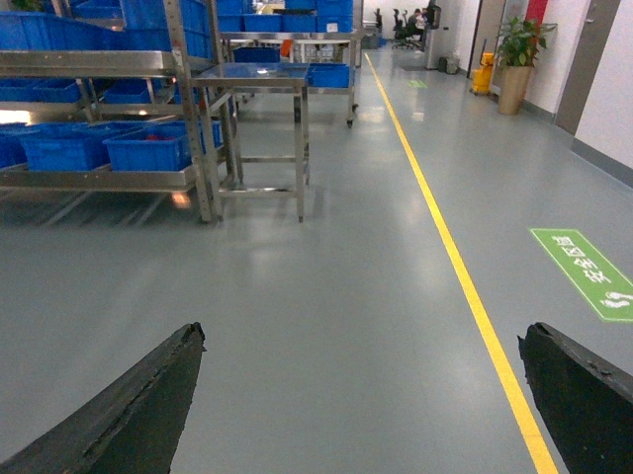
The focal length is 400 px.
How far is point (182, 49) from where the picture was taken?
181.3 cm

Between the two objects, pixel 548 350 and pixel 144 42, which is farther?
pixel 144 42

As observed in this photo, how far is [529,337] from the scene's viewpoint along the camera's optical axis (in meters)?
0.100

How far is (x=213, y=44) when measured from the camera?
2.375 meters

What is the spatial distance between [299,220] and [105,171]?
1.042 m

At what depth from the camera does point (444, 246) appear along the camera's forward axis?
208.2cm

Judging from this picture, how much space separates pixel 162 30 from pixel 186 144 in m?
0.617

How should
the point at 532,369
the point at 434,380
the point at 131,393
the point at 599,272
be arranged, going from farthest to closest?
the point at 599,272 → the point at 434,380 → the point at 532,369 → the point at 131,393

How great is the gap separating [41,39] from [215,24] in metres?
0.918

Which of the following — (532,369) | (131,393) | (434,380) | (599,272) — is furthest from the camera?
(599,272)

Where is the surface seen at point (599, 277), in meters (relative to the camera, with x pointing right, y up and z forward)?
(1.296, -0.150, 1.857)

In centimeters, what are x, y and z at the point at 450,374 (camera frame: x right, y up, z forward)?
(43.4, -44.2, 135.7)

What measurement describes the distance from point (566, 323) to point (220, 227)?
5.739 ft

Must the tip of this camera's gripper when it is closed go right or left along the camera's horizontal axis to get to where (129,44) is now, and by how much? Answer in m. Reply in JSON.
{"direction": "left", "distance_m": 1.062}

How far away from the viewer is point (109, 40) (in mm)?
2185

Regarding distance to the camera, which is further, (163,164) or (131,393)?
(163,164)

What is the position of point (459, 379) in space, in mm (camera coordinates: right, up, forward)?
(459, -453, 1340)

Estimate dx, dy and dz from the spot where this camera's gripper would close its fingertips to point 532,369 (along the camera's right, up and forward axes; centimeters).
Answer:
(4.2, -0.7, -0.4)

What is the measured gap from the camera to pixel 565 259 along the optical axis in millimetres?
1989

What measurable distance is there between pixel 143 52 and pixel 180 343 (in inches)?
77.88

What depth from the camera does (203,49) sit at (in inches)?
92.54

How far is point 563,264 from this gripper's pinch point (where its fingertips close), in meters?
2.193

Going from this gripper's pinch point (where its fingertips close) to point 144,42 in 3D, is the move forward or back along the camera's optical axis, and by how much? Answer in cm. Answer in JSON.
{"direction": "forward", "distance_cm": 203.3}

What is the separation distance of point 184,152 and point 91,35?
748 mm

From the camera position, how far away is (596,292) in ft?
5.769

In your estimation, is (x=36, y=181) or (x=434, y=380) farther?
(x=36, y=181)

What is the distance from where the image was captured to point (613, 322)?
5.222 ft
